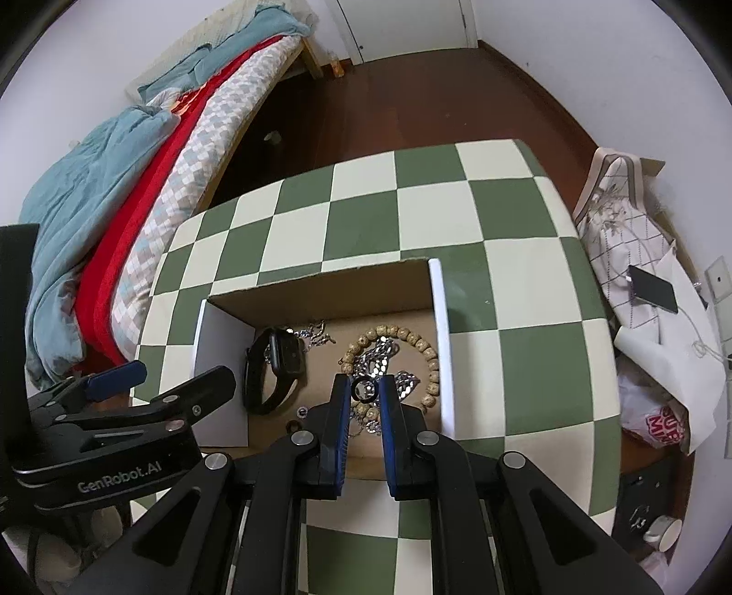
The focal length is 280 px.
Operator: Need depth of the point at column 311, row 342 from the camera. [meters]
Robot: About 0.234m
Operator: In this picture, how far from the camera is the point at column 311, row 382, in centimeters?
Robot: About 22.2cm
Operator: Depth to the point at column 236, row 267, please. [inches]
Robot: About 11.9in
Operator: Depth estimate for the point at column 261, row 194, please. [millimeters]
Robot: About 342mm
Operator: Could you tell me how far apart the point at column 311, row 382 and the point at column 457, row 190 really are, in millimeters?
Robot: About 226mm
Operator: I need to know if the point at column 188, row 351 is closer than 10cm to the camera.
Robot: No
